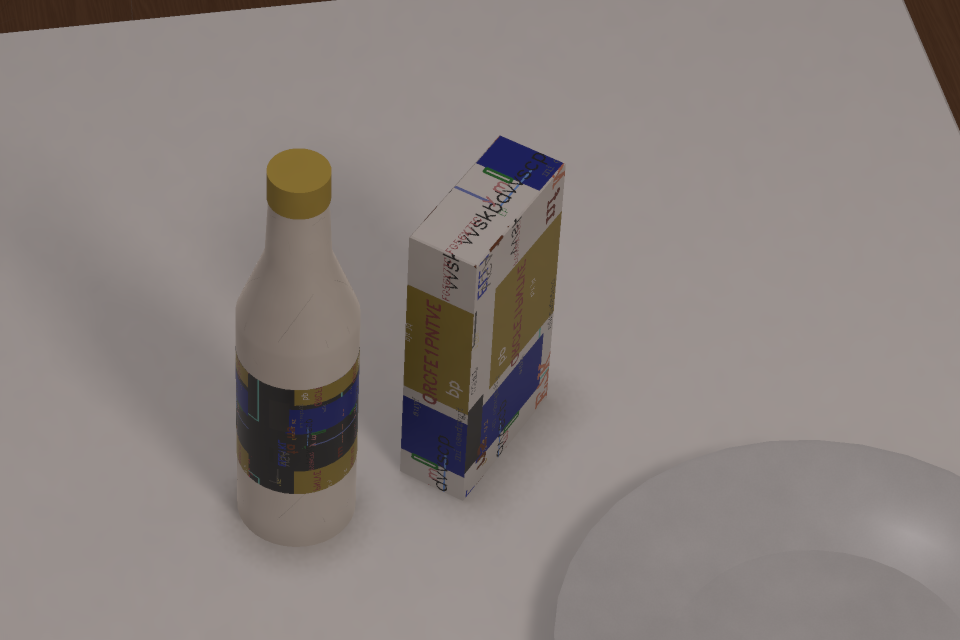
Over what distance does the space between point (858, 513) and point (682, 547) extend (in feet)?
0.307

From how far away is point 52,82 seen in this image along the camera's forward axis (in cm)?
201.5

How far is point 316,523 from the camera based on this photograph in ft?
5.815

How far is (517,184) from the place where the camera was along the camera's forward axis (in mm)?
1727

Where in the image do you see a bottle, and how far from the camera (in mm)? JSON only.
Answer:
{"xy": [297, 366], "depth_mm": 1688}

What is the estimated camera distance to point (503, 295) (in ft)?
5.697

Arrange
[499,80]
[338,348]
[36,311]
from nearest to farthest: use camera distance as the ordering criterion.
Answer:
[338,348] < [36,311] < [499,80]

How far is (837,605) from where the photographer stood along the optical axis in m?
1.765

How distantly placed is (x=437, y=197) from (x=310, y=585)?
11.29 inches

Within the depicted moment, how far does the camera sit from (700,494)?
179.4cm

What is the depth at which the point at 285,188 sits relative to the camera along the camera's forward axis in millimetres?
1629

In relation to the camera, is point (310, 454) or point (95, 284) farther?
point (95, 284)

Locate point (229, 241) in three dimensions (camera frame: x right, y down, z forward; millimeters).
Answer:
(-136, -43, 1932)

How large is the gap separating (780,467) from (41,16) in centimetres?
180.9

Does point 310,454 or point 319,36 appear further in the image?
point 319,36

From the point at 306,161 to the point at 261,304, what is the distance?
79 mm

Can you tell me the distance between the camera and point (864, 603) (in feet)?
5.797

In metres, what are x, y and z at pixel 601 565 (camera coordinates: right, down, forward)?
(0.060, 0.121, 1.756)
